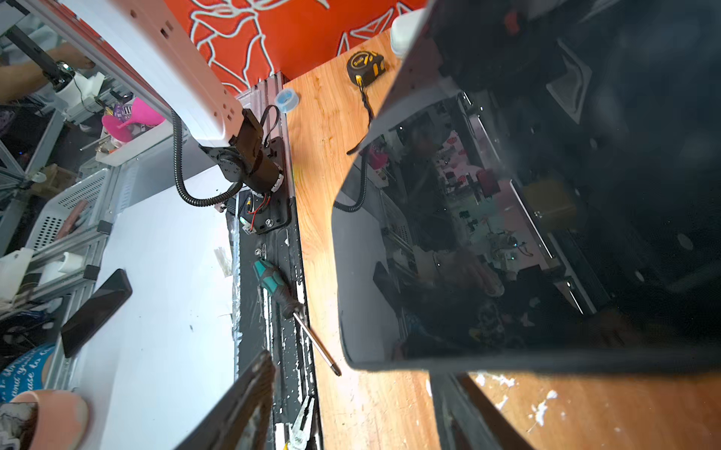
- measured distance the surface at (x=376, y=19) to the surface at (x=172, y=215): 25 inches.
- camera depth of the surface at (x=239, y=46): 23 inches.
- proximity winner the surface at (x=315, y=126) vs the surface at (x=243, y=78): The surface at (x=315, y=126).
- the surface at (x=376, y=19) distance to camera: 23 inches.
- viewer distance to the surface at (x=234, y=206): 20 inches.
